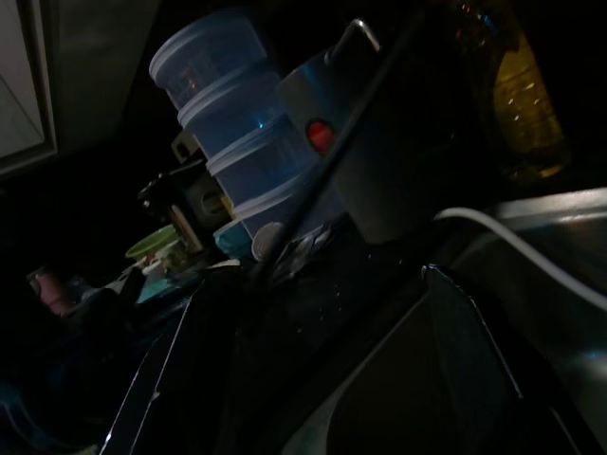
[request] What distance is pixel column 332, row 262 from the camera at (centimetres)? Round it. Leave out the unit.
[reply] 52
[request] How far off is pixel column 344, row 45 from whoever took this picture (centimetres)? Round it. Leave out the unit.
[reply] 38
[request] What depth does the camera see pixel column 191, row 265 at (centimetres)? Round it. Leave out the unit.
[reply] 95
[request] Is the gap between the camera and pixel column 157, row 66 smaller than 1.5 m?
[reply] yes
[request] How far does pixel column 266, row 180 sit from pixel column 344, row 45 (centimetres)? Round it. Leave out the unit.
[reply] 33
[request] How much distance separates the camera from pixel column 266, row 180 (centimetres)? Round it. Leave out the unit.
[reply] 68
